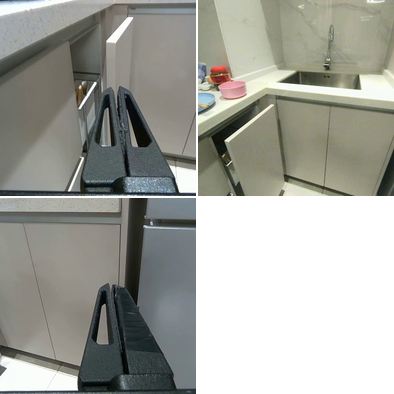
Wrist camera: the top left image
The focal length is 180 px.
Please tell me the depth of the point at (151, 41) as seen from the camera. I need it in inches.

26.5

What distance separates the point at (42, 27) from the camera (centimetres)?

27.3

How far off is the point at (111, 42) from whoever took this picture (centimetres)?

34.3

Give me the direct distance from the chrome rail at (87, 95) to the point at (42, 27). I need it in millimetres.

328

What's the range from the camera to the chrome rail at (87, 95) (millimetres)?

581

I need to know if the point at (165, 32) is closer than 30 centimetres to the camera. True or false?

false

